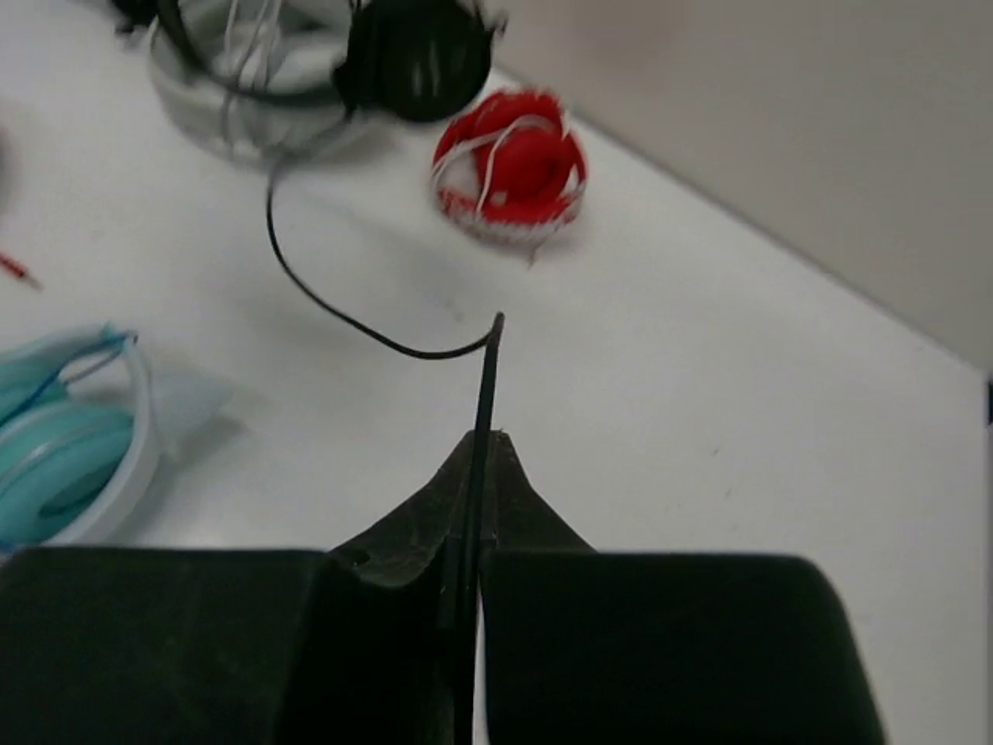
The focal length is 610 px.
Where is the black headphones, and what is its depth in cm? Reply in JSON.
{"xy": [419, 58], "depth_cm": 29.4}
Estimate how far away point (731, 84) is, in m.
0.588
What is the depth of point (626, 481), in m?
0.496
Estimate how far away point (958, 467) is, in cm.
62.0
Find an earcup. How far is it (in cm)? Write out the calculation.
Pixel: (64, 449)
Opposite edges: (66, 401), (66, 525)
Apparent span = 525 - 401 = 124 px
Actual span ≈ 6.9 cm
Depth = focal length × actual span / apparent span = 610 × 6.9 / 124 = 33.9 cm
